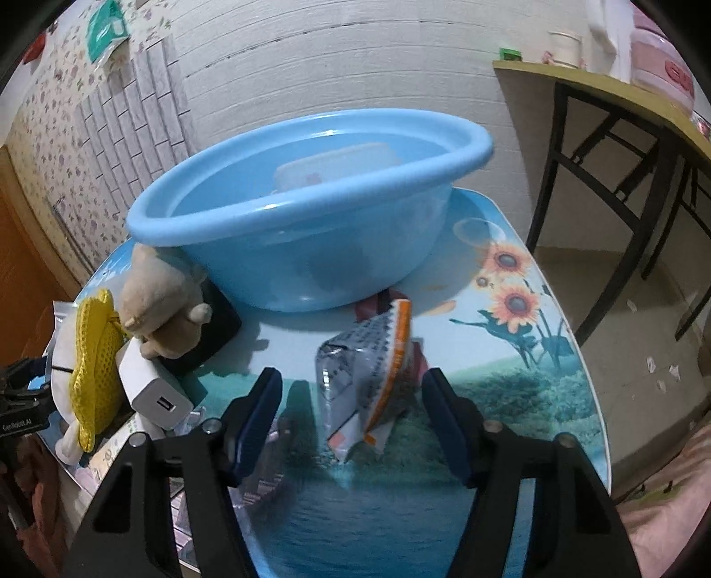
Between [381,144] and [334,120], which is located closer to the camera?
[381,144]

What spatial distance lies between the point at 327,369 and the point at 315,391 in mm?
36

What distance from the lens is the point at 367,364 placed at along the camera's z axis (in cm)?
10.3

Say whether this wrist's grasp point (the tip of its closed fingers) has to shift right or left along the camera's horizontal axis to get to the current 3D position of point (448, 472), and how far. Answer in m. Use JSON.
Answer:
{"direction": "right", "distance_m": 0.040}

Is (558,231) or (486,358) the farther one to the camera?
(558,231)

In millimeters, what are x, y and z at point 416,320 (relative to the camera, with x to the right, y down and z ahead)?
(38, 12, 160)

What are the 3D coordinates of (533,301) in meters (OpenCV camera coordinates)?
(0.122, 0.001, 0.155)

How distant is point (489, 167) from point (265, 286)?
2.702ft

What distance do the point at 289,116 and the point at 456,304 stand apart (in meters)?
0.74

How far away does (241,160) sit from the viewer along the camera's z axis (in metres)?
0.24

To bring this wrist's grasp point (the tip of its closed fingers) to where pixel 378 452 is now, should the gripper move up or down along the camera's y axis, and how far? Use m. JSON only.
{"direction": "down", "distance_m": 0.031}

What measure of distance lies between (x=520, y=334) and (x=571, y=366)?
0.130 ft

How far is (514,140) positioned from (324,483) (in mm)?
898

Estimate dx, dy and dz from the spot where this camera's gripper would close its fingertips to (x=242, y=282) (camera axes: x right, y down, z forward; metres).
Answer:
(-0.057, -0.046, 0.001)

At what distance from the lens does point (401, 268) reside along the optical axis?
0.16 metres

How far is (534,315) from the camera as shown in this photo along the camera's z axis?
148 mm

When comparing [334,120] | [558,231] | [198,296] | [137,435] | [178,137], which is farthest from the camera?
[558,231]

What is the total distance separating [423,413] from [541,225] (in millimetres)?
854

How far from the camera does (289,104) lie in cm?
59.9

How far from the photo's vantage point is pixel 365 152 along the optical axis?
0.11 metres

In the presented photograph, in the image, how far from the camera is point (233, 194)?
0.24 metres

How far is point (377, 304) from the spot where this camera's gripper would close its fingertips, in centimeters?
5.7

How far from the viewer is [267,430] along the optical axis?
8.8 centimetres

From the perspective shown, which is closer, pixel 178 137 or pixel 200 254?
pixel 200 254

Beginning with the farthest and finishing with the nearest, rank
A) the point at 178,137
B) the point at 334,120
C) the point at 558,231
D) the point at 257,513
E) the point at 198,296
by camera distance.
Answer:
the point at 558,231 > the point at 178,137 > the point at 334,120 > the point at 198,296 > the point at 257,513

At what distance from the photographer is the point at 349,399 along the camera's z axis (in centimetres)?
9.9

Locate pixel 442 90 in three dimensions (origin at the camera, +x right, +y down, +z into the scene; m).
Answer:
(0.239, -0.558, 0.537)
